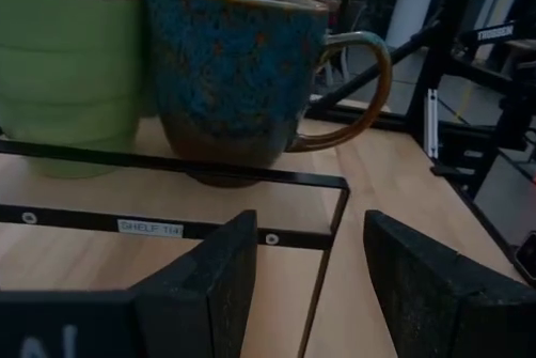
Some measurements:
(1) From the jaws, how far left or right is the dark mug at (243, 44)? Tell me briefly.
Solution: Should be 0.029 meters left.
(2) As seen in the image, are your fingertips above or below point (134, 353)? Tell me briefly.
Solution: The fingertips appear above point (134, 353) in the image.
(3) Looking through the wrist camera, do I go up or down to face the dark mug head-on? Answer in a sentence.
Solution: Nudge it up.
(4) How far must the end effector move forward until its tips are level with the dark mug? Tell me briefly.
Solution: Close to 0.072 meters.
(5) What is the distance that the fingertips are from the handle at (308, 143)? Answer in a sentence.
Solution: It measures 0.119 meters.
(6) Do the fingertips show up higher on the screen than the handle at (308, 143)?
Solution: No.
